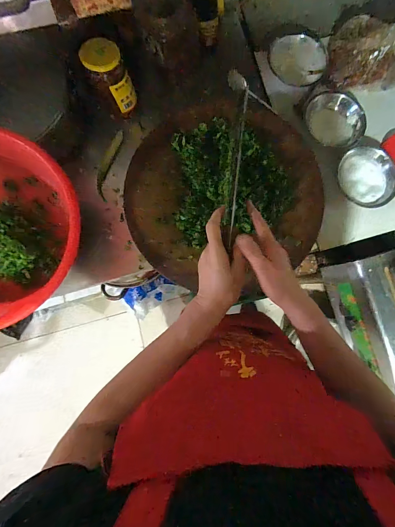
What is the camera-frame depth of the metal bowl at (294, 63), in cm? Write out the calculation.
Opposite edges: (267, 59), (327, 59)
Actual span across the line of sight: about 16.6 cm
Span in pixels = 327 - 267 = 60 px
Focal length: about 280 px
Distance from the camera = focal length * actual span / span in pixels = 280 * 16.6 / 60 = 77.5 cm
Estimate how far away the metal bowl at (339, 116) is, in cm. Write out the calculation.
Opposite edges: (303, 119), (366, 119)
Actual span across the line of sight: about 16.8 cm
Span in pixels = 366 - 303 = 63 px
Distance from the camera = focal length * actual span / span in pixels = 280 * 16.8 / 63 = 74.7 cm
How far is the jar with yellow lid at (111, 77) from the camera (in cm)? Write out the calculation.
Opposite edges: (86, 39), (129, 116)
Actual span across the line of sight: about 20.8 cm
Span in pixels = sqrt((129 - 86)^2 + (116 - 39)^2) = 88 px
Distance from the camera = focal length * actual span / span in pixels = 280 * 20.8 / 88 = 66.2 cm
